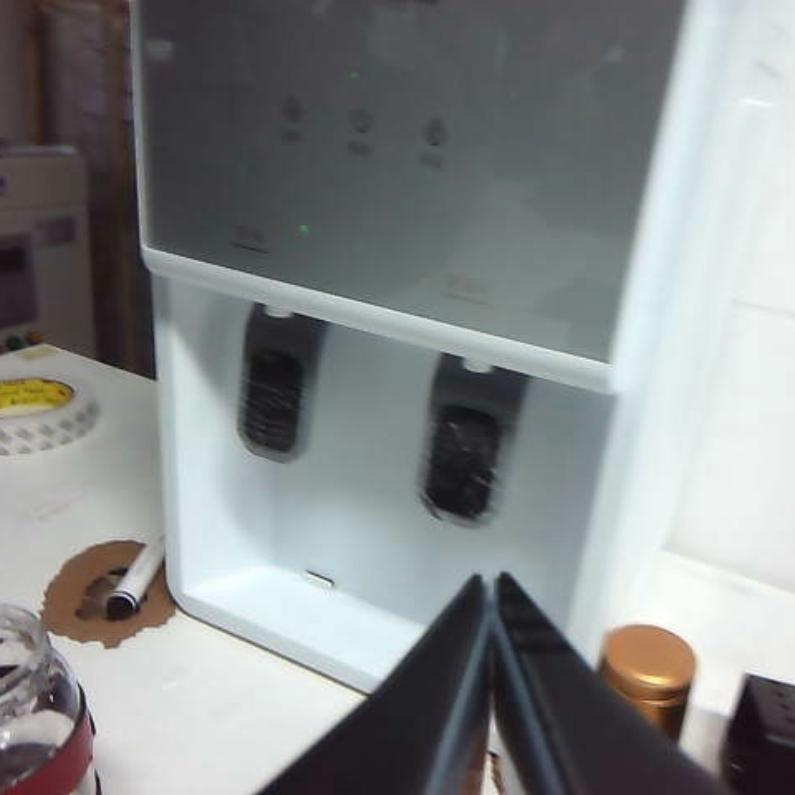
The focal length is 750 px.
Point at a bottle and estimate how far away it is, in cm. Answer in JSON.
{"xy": [12, 713], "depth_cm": 23.8}
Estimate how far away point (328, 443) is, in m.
0.411
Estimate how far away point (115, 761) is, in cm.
35.5
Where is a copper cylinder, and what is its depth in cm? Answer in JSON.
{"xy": [650, 663], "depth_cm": 36.5}
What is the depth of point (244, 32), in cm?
29.7
